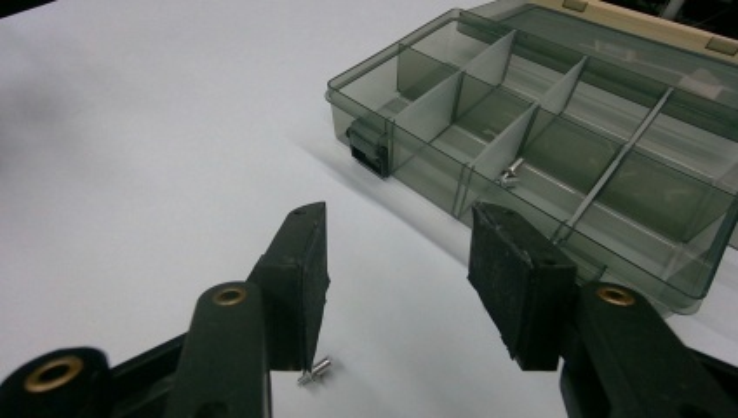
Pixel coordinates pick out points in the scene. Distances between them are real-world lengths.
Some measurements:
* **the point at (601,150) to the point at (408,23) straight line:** 22.2 centimetres
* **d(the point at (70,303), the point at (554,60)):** 30.5 centimetres
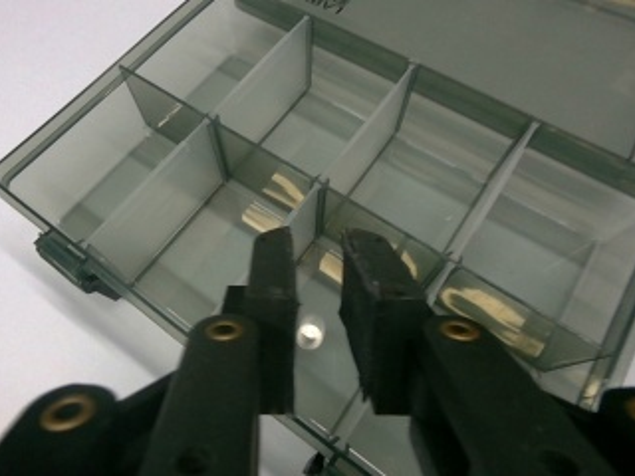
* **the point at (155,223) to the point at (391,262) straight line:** 10.3 centimetres
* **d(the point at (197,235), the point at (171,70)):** 7.6 centimetres
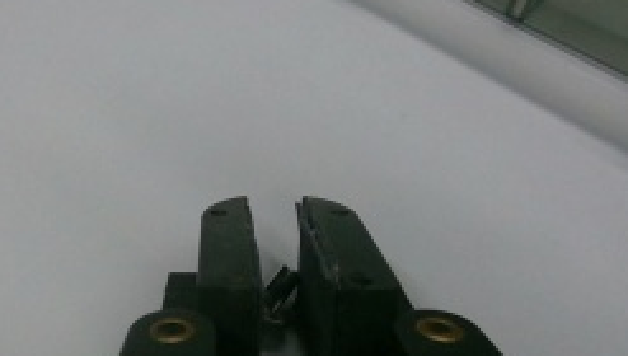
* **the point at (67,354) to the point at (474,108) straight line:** 10.9 centimetres
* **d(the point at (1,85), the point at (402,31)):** 10.9 centimetres
